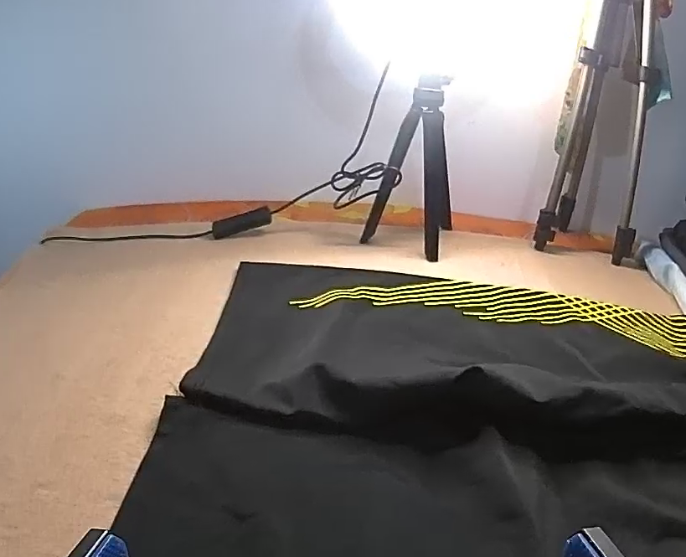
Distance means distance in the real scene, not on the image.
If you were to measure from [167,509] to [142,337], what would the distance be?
0.185m

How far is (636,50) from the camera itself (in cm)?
49.9

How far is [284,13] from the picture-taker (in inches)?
23.20

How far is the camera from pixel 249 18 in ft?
1.940

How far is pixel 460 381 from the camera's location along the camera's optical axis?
0.310 meters

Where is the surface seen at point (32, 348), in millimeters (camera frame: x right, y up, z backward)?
(-271, -49, -390)

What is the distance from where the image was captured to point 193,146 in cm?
67.1

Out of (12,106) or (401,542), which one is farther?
(12,106)

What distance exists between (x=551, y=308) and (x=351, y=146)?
33.7 cm

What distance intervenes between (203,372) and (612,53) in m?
0.556

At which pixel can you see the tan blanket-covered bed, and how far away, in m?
(22,413), 0.320 m

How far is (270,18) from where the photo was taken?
23.30 inches

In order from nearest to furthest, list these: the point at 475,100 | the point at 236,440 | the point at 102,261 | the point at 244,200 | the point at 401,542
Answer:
the point at 401,542, the point at 236,440, the point at 102,261, the point at 475,100, the point at 244,200

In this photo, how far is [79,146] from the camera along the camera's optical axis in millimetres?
666

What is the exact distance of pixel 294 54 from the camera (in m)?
0.613

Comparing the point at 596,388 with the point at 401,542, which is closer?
the point at 401,542

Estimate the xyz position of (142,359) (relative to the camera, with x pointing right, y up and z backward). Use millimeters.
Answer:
(-157, -59, -379)

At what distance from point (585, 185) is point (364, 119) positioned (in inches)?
12.53
